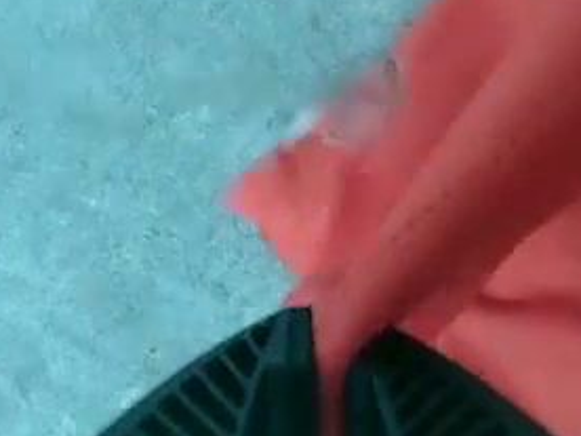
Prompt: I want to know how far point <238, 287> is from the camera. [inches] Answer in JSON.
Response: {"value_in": 11.7}

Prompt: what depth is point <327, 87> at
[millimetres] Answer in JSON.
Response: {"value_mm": 291}

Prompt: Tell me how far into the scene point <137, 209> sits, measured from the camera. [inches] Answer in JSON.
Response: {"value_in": 12.5}

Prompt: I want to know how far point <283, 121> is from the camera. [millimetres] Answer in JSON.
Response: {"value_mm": 297}

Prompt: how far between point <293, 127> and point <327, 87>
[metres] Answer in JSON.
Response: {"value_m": 0.016}

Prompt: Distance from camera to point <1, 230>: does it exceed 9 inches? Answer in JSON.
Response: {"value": true}

